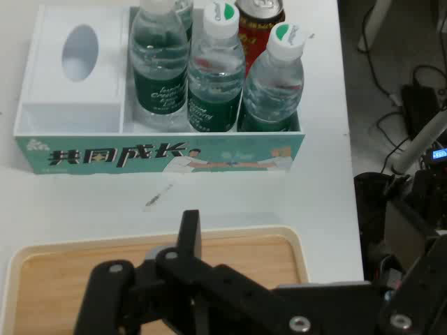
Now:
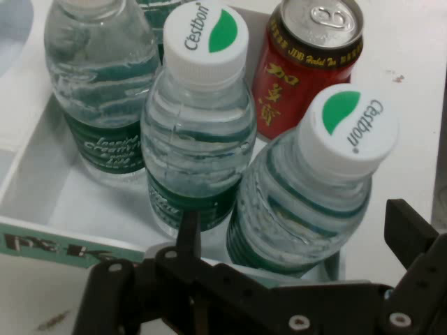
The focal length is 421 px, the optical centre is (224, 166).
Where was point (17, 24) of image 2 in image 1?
[89, 40]
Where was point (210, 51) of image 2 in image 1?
[225, 19]
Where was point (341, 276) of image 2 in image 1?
[302, 128]
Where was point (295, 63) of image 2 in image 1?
[252, 30]
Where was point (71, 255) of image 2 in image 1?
[158, 156]
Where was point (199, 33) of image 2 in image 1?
[219, 13]
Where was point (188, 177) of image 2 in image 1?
[218, 89]
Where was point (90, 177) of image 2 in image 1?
[146, 125]
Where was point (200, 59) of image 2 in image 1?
[222, 23]
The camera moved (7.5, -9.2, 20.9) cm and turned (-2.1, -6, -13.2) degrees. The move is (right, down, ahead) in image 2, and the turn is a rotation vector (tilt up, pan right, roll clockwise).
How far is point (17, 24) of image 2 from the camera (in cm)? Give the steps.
Match in image 1: (89, 40)
Lens distortion: small
With the camera's turn undone = (89, 40) rotated by (2.1, 6, 13.2) degrees = (168, 4)
Parallax in x = 168 - 17 = 151 px
Pixels from centre = 168 - 224 = -56 px
Depth = (focal length · move right - pixels from centre · move ahead) / parallax = (421 · 7.5 - (-56) · 20.9) / 151 = (3157.5 - (-1170.4)) / 151 = 4327.9 / 151 = 28.7 cm
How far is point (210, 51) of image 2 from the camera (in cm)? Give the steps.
Match in image 1: (225, 19)
Lens distortion: small
With the camera's turn undone = (225, 19) rotated by (2.1, 6, 13.2) degrees = (305, 9)
Parallax in x = 305 - 210 = 95 px
Pixels from centre = 305 - 224 = 81 px
Depth = (focal length · move right - pixels from centre · move ahead) / parallax = (421 · 7.5 - 81 · 20.9) / 95 = (3157.5 - 1692.9) / 95 = 1464.6 / 95 = 15.4 cm
